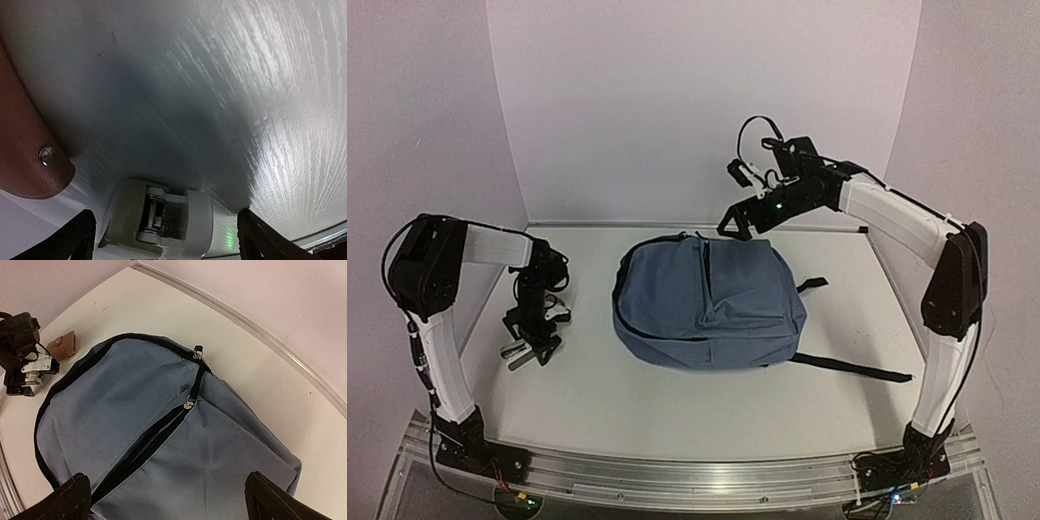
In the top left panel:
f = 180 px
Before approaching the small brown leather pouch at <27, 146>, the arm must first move 1.8 inches to the left and 2.4 inches up.
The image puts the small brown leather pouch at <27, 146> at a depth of 1.8 inches.
